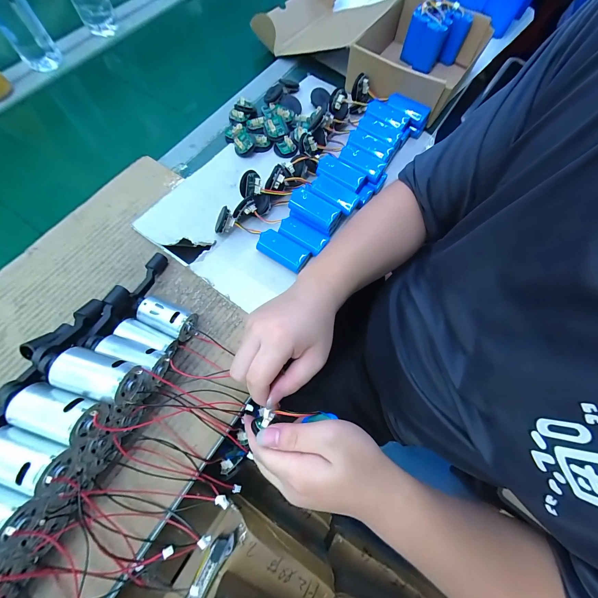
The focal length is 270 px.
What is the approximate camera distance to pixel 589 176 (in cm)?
16.7

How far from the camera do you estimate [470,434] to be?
0.265 meters

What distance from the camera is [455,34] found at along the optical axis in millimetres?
488

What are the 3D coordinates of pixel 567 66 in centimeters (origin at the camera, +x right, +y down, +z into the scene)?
(18.6, -16.1, 18.5)

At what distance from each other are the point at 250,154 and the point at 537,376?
448 mm

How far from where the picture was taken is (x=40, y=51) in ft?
1.556

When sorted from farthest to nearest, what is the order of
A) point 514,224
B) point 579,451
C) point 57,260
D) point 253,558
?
point 253,558 > point 57,260 > point 514,224 > point 579,451

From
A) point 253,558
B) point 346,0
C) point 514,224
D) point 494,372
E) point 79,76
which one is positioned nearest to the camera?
point 514,224

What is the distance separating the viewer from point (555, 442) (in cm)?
18.1

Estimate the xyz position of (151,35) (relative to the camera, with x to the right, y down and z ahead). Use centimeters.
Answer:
(-32.5, -58.1, 58.7)

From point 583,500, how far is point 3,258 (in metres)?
0.978

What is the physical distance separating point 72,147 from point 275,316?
0.688 meters

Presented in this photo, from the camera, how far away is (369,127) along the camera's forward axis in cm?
42.1

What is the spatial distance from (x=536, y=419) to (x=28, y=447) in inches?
14.93

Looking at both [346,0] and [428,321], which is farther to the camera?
[346,0]

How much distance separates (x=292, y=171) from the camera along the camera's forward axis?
38.6 cm

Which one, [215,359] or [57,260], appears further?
[57,260]

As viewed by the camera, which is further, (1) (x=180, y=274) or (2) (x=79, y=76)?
(2) (x=79, y=76)

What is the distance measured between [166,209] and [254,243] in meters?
0.139

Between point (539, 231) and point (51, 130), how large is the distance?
814 mm

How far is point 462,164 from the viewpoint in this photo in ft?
0.864

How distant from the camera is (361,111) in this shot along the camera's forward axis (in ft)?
1.529

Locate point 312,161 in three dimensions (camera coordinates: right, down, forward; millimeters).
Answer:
(20, -206, 400)
